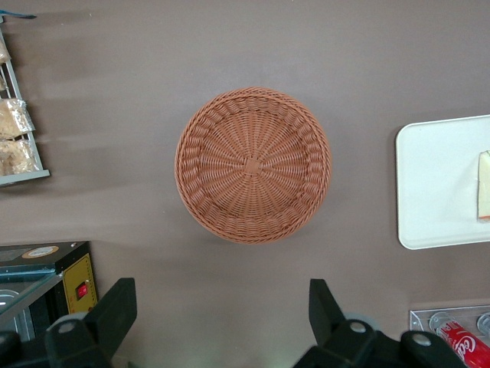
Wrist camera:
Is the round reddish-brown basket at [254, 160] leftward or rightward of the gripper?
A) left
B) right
B
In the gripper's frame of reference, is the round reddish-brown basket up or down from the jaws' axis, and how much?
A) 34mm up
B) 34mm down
A
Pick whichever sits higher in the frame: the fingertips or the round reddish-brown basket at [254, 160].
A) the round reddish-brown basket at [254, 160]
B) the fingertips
A
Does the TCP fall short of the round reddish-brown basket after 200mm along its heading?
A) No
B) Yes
B
